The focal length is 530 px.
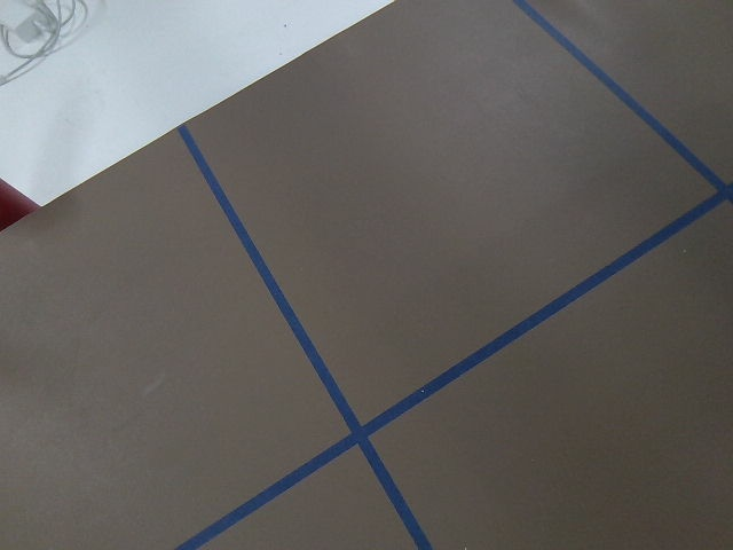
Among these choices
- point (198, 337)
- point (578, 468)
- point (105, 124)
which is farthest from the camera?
point (105, 124)

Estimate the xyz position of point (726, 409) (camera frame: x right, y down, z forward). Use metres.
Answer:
(0.296, 0.109, 0.434)

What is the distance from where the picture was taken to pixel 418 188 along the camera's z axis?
1.779 ft

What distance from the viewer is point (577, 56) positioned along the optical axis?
0.570m

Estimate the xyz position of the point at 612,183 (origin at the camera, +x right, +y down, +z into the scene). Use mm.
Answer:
(238, -91, 515)

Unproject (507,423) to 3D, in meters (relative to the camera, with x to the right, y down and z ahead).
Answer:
(0.121, 0.125, 0.454)

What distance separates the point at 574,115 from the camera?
547 millimetres

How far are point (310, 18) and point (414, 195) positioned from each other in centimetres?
36.5

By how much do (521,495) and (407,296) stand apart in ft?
0.644

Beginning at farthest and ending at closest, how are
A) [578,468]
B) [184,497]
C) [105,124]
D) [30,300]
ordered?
[105,124] → [30,300] → [184,497] → [578,468]

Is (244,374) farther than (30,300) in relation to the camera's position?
No

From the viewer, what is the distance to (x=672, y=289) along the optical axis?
47.3 cm

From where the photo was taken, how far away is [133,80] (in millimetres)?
750

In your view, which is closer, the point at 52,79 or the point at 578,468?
the point at 578,468

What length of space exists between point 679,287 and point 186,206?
49.1cm

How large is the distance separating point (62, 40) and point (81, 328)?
1.680 feet

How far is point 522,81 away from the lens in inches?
22.37

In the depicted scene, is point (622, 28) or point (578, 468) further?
point (622, 28)

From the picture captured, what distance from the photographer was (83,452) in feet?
1.626

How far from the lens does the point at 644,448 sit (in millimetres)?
433

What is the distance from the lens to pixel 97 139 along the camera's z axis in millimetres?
721

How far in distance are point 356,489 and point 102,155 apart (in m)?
0.552

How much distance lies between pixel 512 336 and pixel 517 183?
156mm
